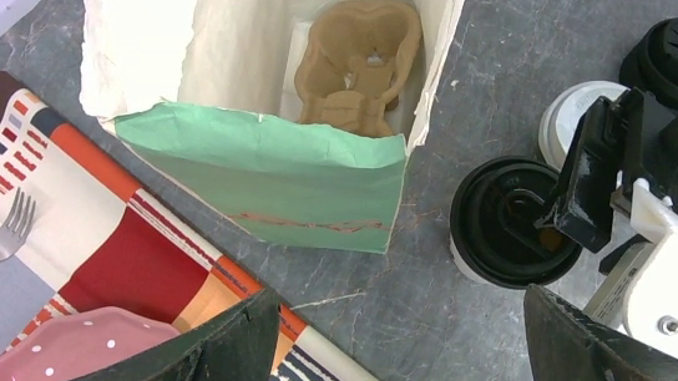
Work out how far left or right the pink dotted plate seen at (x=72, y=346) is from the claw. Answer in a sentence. It comes to 26.6 cm left.
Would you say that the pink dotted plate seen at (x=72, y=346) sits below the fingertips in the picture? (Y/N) Y.
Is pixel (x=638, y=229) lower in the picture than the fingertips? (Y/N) N.
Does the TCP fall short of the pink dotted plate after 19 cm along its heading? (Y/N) N
